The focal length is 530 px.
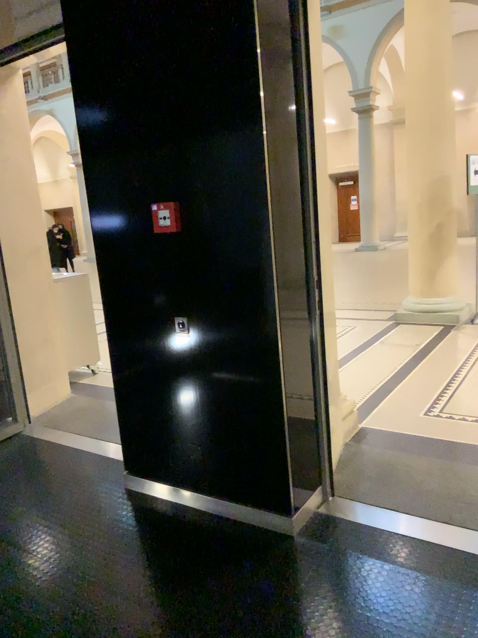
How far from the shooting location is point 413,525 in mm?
2348

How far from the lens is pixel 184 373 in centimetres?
257

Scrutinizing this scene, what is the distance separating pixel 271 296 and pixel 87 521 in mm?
1521

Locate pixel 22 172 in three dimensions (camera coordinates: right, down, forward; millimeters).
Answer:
(-1676, -1088, 4113)

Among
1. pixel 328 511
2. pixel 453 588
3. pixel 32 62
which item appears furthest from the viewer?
pixel 32 62

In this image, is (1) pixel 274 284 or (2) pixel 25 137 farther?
(2) pixel 25 137

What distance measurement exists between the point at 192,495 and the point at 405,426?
4.92ft

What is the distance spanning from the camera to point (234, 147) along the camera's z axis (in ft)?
7.05

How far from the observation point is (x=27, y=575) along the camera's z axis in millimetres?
2320

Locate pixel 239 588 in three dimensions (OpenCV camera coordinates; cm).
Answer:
(0, 110, 211)

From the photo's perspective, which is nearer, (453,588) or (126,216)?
(453,588)

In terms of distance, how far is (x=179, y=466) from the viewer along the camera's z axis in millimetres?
2717

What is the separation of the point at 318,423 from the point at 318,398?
12 cm

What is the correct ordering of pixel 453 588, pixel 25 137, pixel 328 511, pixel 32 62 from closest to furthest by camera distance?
pixel 453 588 < pixel 328 511 < pixel 32 62 < pixel 25 137

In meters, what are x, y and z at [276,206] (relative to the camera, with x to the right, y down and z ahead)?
(0.16, -0.44, 2.23)

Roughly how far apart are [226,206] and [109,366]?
3.80ft

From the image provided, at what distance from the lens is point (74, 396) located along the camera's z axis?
4.53 meters

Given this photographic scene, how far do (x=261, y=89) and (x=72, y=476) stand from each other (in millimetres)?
2426

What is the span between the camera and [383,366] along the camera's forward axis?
4.65 meters

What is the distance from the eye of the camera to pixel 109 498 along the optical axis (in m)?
2.89

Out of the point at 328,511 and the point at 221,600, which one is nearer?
the point at 221,600

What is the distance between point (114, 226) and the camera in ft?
8.54

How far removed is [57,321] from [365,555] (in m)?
3.27
